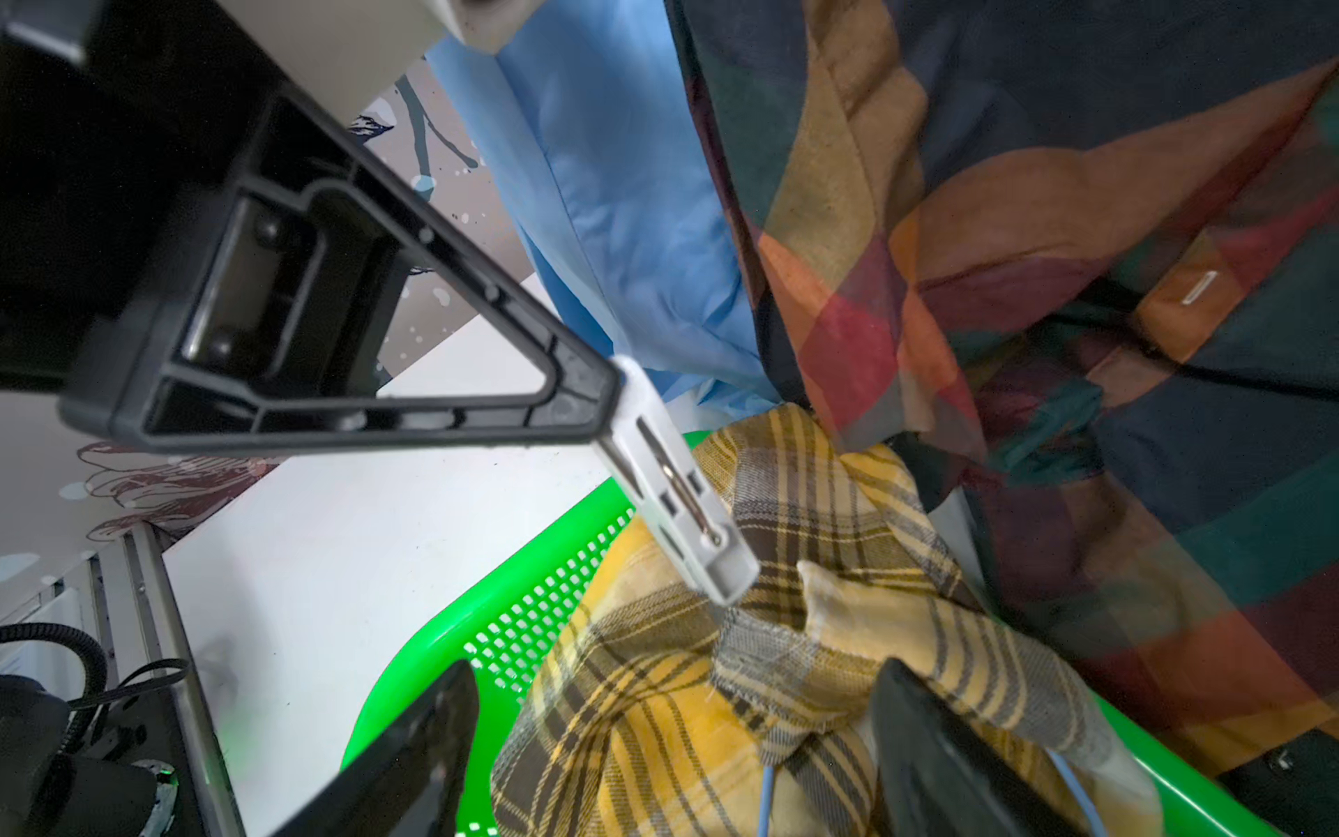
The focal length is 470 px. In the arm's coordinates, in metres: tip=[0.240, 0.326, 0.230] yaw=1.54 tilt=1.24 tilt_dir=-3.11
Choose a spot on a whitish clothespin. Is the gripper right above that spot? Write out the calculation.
Whitish clothespin: at (674, 492)
Where the gripper would land: (727, 787)
Offset right in the picture ≈ 0.002 m
Offset up in the picture ≈ 0.030 m
Picture right, in the arm's axes = (cos(yaw), sin(yaw)) = (cos(1.54), sin(1.54)) = (0.031, 1.000)
Picture up, in the arm's axes = (-sin(yaw), cos(yaw)) = (-1.000, 0.031)
Move = offset right × picture right + offset up × picture up = 0.002 × (0.031, 1.000) + 0.030 × (-1.000, 0.031) = (-0.030, 0.003) m
Target = tip + move = (0.240, 0.326) + (-0.030, 0.003) = (0.210, 0.329) m
Length of the move = √((-0.030)² + 0.003²) = 0.030 m
Lined up (within 0.02 m)? 0.030 ≥ 0.02, so no
